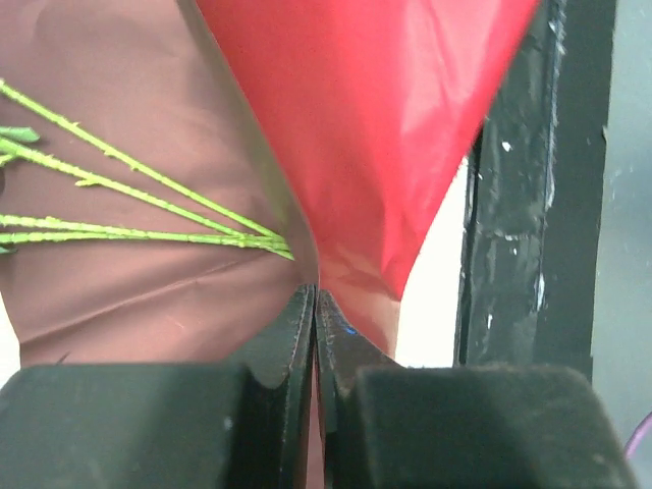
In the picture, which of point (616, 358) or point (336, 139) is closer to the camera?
point (336, 139)

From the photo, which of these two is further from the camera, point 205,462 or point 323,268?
point 323,268

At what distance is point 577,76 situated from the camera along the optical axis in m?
0.343

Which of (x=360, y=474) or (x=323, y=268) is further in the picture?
(x=323, y=268)

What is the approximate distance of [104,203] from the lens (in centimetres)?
28.2

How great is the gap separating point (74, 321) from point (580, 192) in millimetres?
421

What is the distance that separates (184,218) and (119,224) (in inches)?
1.79

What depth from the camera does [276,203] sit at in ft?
0.996

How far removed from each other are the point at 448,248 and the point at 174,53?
0.258m

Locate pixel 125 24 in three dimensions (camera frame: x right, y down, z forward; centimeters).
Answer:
(-13.7, -15.9, 28.2)

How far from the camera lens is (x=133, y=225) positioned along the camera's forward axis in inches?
11.26

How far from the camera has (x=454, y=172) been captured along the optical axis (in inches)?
12.33

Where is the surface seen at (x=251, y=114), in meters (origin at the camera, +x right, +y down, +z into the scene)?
(-0.050, -0.100, 0.298)

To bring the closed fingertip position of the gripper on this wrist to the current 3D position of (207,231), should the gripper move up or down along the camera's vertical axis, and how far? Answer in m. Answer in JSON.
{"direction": "up", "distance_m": 0.030}

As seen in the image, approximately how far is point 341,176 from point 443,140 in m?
0.083

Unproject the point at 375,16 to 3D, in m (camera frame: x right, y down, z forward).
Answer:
(0.042, -0.170, 0.291)

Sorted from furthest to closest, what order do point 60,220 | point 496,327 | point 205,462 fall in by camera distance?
point 496,327
point 60,220
point 205,462

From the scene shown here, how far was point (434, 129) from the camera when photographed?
305 millimetres

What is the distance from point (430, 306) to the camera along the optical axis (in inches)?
12.88

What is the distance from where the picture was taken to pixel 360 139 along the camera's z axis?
0.998 ft

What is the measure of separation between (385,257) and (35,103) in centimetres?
26.9

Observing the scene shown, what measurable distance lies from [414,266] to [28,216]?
28.6cm

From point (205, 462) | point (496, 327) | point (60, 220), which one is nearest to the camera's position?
point (205, 462)

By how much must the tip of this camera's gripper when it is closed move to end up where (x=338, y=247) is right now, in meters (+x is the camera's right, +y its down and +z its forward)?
(0.017, -0.019, 0.162)

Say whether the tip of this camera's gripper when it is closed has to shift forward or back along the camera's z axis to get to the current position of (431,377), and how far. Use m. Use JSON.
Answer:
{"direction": "back", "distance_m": 0.117}

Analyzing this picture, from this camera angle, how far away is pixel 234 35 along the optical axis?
291 mm

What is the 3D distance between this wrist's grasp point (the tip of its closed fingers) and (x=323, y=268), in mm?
163
